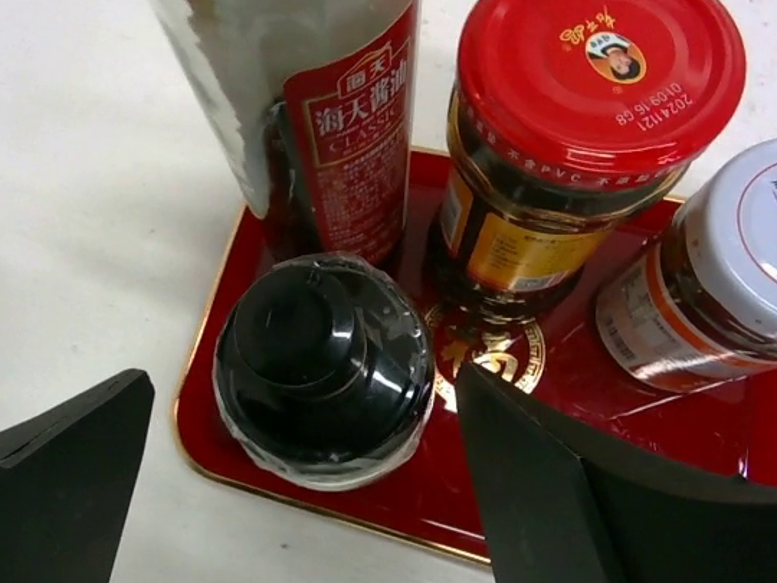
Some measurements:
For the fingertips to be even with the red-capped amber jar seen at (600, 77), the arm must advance four centimetres.
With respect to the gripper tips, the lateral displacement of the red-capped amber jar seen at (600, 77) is seven centimetres to the right.
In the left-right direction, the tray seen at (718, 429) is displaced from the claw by seventeen centimetres to the right.
